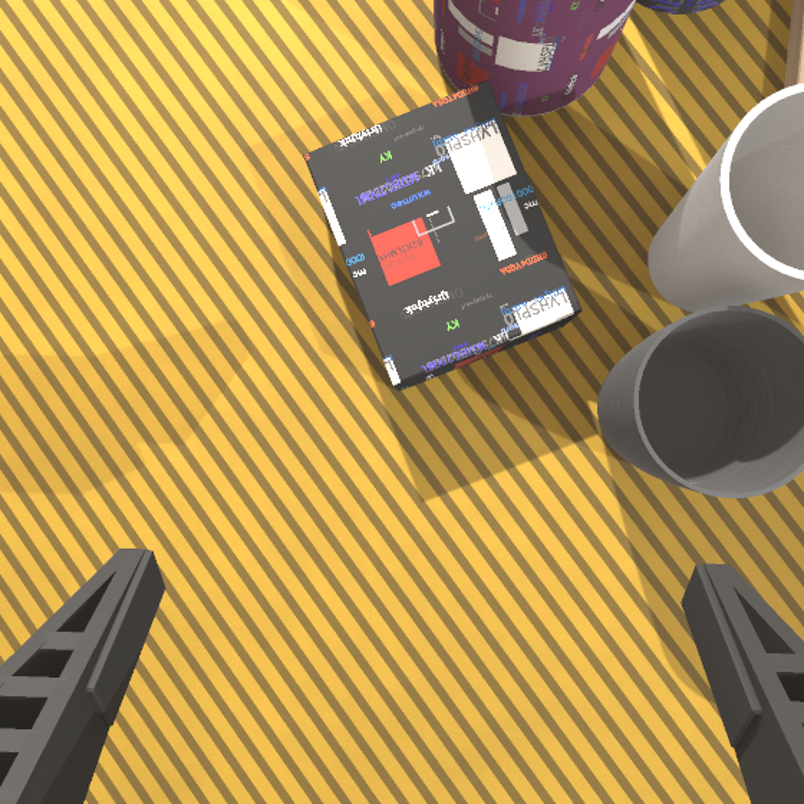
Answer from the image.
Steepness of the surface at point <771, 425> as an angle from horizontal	87 degrees
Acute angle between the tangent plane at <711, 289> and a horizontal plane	85 degrees
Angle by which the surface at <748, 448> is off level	86 degrees
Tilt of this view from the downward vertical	4 degrees
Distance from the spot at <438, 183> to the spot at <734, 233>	101 mm
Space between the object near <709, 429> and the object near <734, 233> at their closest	7 mm
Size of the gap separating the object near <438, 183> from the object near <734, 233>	37 mm
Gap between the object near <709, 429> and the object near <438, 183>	22 mm
